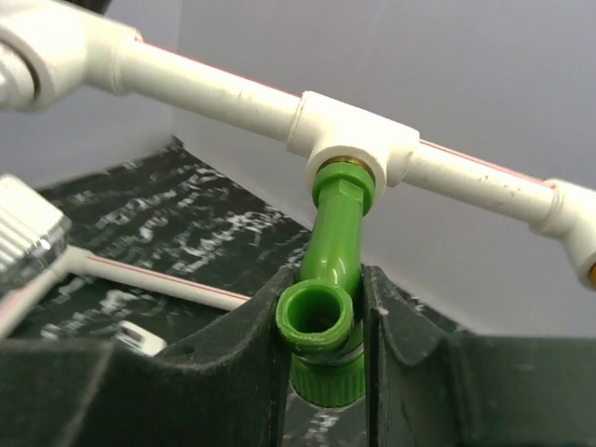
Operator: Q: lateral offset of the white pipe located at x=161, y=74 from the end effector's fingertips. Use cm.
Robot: left 8.1cm
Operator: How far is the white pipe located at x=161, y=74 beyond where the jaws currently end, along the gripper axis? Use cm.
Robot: 9.8cm
